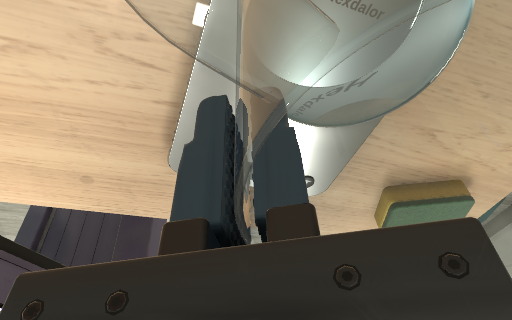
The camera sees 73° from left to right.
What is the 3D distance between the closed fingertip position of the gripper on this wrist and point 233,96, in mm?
149

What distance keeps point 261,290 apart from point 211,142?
0.051 m

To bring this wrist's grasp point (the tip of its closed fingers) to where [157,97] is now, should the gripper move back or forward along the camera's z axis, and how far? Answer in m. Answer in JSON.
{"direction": "forward", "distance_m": 0.159}

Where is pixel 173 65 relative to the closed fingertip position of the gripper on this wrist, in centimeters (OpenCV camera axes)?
(-6.2, -6.3, 13.9)

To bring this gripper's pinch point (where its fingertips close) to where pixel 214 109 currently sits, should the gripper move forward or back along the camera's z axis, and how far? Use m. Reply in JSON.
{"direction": "back", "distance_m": 0.019}

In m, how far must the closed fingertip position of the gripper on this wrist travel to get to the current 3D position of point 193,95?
0.151

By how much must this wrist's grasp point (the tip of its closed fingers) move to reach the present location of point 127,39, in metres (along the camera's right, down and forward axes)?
(-0.091, -0.077, 0.121)

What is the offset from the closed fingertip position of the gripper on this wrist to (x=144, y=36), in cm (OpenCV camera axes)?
(-7.9, -7.9, 12.0)

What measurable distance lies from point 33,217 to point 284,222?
4.579ft

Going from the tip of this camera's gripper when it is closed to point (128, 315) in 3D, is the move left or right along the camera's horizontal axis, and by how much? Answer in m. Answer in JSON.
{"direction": "left", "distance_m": 0.021}

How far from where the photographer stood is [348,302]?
0.058 metres

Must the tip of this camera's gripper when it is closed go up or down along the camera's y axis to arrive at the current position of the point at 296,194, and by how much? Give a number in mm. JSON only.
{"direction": "down", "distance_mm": 19}

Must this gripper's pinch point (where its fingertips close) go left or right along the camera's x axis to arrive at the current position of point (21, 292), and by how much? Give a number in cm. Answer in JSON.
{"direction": "left", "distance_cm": 4.6}

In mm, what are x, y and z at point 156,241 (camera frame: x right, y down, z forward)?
(-253, 207, 877)

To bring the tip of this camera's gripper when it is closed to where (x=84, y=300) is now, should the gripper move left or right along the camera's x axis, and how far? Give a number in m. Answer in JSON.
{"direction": "left", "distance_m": 0.031}

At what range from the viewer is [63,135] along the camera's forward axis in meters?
0.310

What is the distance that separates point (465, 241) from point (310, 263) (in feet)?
0.090

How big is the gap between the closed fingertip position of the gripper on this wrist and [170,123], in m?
0.195

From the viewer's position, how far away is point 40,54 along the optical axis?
0.835 feet

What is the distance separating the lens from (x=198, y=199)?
0.087 metres
